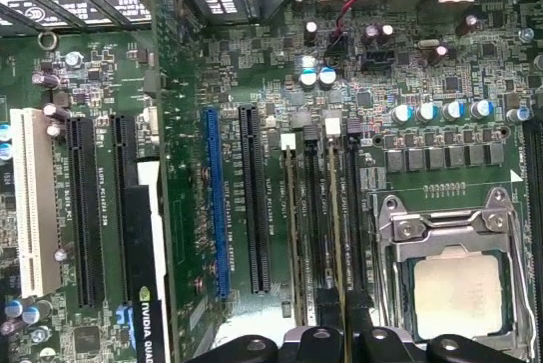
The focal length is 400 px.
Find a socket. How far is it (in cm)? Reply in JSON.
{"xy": [454, 295], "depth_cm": 19.3}
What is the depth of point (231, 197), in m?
0.195
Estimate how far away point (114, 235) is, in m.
0.192
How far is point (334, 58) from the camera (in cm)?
19.9
